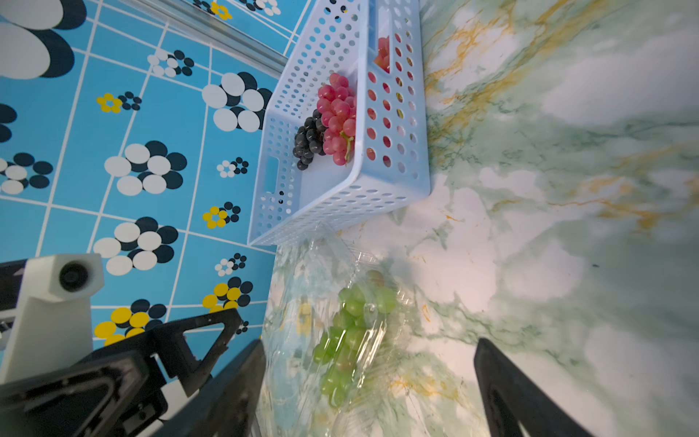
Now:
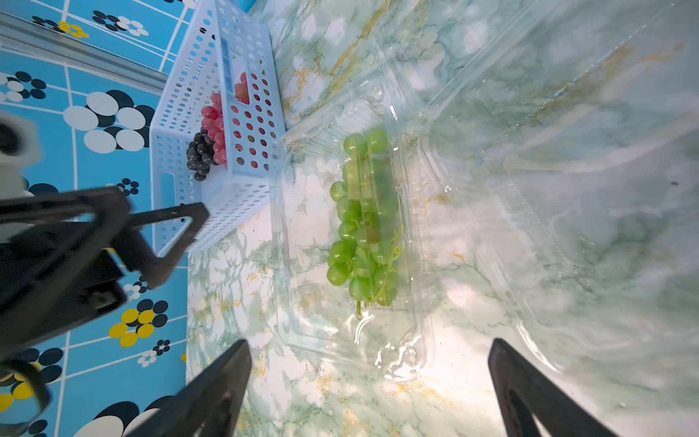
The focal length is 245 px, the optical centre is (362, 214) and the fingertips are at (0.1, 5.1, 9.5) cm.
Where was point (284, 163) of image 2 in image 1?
[421, 164]
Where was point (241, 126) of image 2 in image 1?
[377, 102]
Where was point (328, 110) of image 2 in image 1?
[524, 83]
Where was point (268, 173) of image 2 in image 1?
[401, 176]
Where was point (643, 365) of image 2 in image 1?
out of view
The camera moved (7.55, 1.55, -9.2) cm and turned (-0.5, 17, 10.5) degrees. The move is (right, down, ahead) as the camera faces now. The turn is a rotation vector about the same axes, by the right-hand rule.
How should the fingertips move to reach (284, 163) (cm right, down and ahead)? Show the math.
Same point in image 1: (421, 164)
Lens distortion: small
Without the rotation = (421, 164) rotated by (0.5, -17, -10.5) degrees = (338, 160)
Shift in x = 338 − 284 = 54 px
Pixels from centre = 338 − 362 = -24 px
Depth = (focal length × move right − pixels from centre × move ahead) ÷ shift = (245 × 7.55 − (-24) × (-9.2)) ÷ 54 = (1849.75 − 220.8) ÷ 54 = 1628.95 ÷ 54 = 30.2 cm
Right of the camera ≈ -9.6 cm
Down from the camera ≈ -5.9 cm
From the fingertips = (right, down, depth) − fingertips = (-9.6, -5.9, 30.2) − (0.1, 5.1, 9.5) = (-9.7, -11.0, 20.7) cm
Would the fingertips close on that exact spot? no
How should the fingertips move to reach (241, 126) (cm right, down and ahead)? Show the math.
Same point in image 1: (377, 102)
Lens distortion: small, but non-square pixels can throw off triangulation
Estimated depth ≈ 26.1 cm
Right of the camera ≈ -13.1 cm
Down from the camera ≈ -8.8 cm
From the fingertips = (right, down, depth) − fingertips = (-13.1, -8.8, 26.1) − (0.1, 5.1, 9.5) = (-13.2, -13.9, 16.6) cm
Would the fingertips close on that exact spot? no
